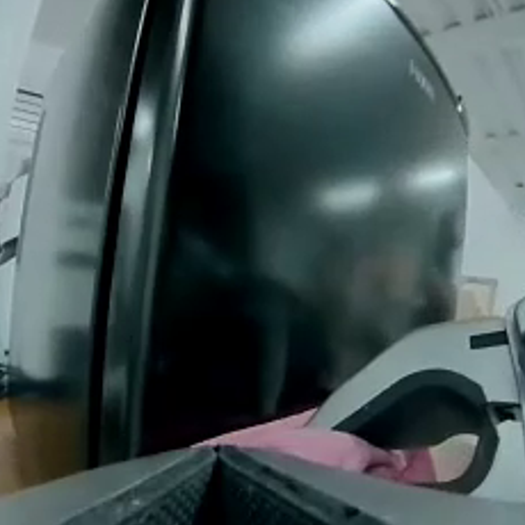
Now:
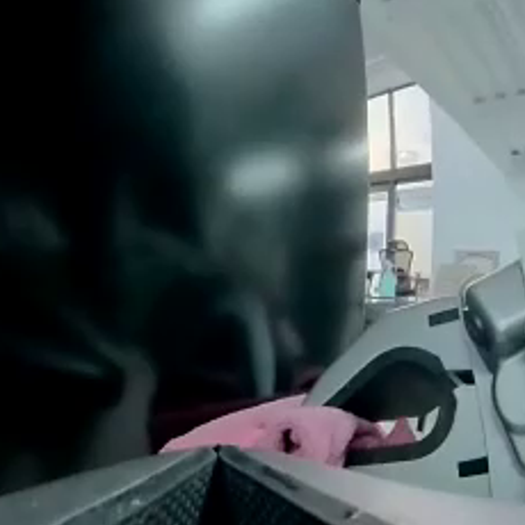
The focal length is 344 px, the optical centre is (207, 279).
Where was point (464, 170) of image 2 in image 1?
[469, 198]
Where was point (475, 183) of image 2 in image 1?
[481, 210]
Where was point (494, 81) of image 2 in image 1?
[507, 119]
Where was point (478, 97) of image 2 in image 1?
[491, 132]
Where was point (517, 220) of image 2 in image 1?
[516, 250]
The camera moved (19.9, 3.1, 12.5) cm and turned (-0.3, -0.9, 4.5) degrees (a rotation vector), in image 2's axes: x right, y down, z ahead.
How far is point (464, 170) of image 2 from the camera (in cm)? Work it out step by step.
Same point in image 1: (469, 198)
Lens distortion: too large to triangulate
Depth ≈ 456.5 cm
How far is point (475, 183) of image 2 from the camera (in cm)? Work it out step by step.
Same point in image 1: (481, 210)
Lens distortion: too large to triangulate
Depth ≈ 444.8 cm
